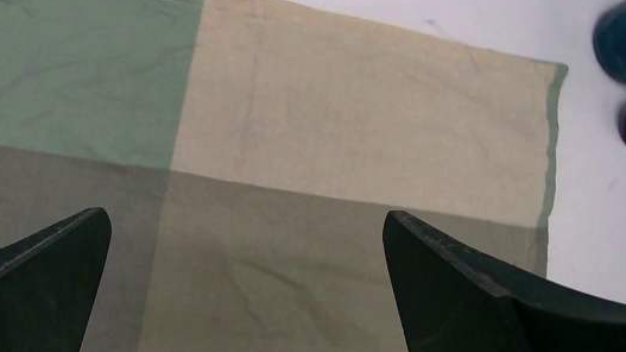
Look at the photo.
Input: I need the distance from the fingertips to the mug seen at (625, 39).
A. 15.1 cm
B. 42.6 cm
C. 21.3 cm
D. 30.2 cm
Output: B.
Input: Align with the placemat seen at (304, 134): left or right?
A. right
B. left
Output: A.
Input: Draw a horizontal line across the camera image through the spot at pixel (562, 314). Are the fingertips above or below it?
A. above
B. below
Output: A.
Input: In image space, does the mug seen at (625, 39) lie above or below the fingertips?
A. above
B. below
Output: A.
